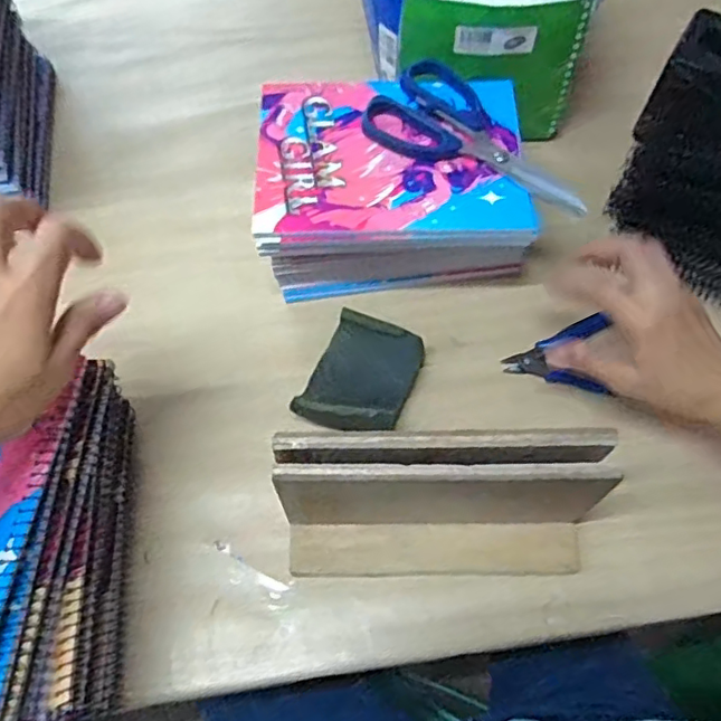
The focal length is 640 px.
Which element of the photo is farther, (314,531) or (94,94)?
(94,94)

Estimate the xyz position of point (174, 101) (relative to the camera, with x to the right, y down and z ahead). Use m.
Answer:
(-0.185, -0.259, 0.649)

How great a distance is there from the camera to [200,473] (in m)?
0.474

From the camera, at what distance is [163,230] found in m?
0.584

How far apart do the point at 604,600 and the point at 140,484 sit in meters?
0.340

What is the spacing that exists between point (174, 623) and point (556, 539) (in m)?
0.265

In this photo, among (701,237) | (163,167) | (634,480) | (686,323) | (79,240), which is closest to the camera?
(79,240)

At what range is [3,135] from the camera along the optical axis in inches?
21.10

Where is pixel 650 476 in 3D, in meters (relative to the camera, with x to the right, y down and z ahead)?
(0.213, 0.085, 0.471)

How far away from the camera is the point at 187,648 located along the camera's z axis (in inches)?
16.35

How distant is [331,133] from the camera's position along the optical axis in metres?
0.503

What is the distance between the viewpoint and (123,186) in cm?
60.4

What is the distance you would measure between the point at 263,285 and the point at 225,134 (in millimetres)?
173

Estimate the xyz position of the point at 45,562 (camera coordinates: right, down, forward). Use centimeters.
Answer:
(-16.2, 10.4, 32.7)

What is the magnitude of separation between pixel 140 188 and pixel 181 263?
0.312 ft

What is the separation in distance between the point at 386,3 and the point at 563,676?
59.3cm

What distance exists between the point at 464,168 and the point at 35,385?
331 millimetres

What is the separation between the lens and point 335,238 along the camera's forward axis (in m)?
0.461

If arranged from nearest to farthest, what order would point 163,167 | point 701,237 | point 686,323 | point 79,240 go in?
point 79,240, point 686,323, point 701,237, point 163,167

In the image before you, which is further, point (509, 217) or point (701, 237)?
point (701, 237)

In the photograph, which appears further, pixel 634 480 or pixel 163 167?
pixel 163 167

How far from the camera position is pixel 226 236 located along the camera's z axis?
577 millimetres

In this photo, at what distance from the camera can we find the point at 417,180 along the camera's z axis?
480mm
